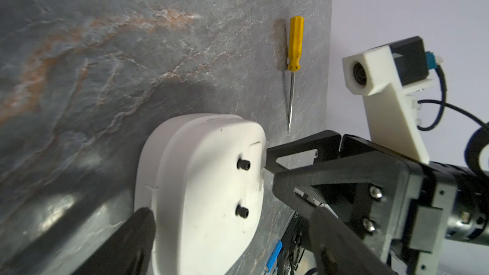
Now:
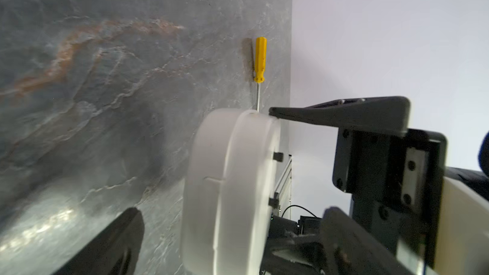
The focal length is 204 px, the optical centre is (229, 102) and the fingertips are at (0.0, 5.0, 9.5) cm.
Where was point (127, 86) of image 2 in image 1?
[127, 102]
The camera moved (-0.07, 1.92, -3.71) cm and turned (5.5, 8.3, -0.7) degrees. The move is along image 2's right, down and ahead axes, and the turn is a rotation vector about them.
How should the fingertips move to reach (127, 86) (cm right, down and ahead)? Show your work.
Same point in image 1: (127, 102)
Lens distortion: small
With the camera's turn undone = (127, 102) rotated by (-5.5, -8.3, 0.7) degrees = (86, 121)
Disparity in x = 86 - 127 = -41 px
Pixels from centre = 86 - 229 = -143 px
Depth = (focal length * move right - pixels from centre * move ahead) / disparity = (204 * (-0.07) - (-143) * (-3.71)) / (-41) = (-14.28 - 530.53) / (-41) = -544.81 / (-41) = 13.3 cm
Right of the camera = (x - centre x) * depth / focal length = (127 - 229) * 13.3 / 204 = -6.7 cm
Down from the camera = (y - centre y) * depth / focal length = (86 - 102) * 13.3 / 204 = -1.0 cm
Offset = (right, down, depth) - fingertips = (-6.7, -1.0, 13.3) - (0.0, 5.0, 9.5) = (-6.7, -6.0, 3.8) cm
Between the fingers? no
